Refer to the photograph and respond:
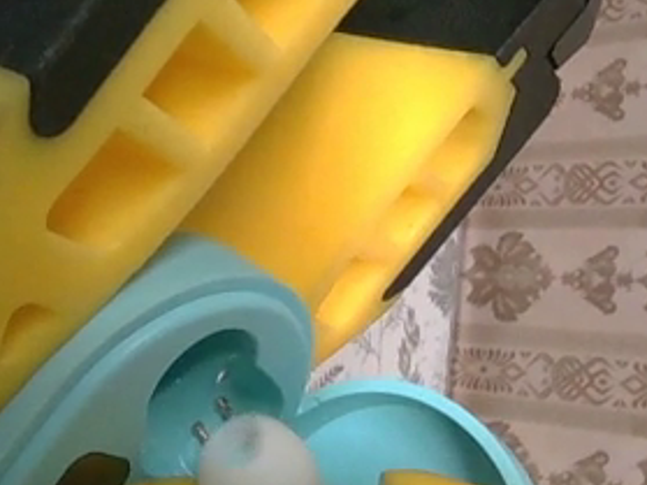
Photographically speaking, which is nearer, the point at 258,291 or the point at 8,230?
the point at 8,230

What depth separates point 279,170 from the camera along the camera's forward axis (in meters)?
0.117

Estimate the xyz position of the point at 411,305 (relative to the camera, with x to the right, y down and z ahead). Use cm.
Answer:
(6.0, 4.2, 63.7)

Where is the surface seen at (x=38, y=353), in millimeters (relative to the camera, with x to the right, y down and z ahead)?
(-25, 10, 80)

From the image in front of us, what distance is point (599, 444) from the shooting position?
0.642 metres

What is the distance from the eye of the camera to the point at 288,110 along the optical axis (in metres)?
0.118

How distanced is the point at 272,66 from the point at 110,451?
3.9cm

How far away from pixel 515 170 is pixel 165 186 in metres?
0.658

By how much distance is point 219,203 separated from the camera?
120mm

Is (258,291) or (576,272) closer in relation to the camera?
(258,291)

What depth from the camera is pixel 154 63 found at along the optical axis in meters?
0.068

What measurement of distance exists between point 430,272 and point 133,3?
1.976ft

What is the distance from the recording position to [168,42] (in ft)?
0.223

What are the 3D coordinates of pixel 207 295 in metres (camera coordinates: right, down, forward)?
(-0.011, 0.005, 0.087)

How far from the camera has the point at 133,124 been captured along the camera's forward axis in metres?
0.071

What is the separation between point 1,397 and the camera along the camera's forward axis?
0.080 m

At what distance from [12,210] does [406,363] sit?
574mm

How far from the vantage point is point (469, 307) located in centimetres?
71.9

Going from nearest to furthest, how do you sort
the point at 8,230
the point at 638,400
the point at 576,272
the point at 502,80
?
the point at 8,230 < the point at 502,80 < the point at 638,400 < the point at 576,272

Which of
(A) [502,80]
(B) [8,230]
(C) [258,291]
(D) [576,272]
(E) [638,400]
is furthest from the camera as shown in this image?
(D) [576,272]

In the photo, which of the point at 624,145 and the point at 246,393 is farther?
the point at 624,145

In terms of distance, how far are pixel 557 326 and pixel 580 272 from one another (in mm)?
42

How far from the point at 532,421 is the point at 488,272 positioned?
4.55 inches
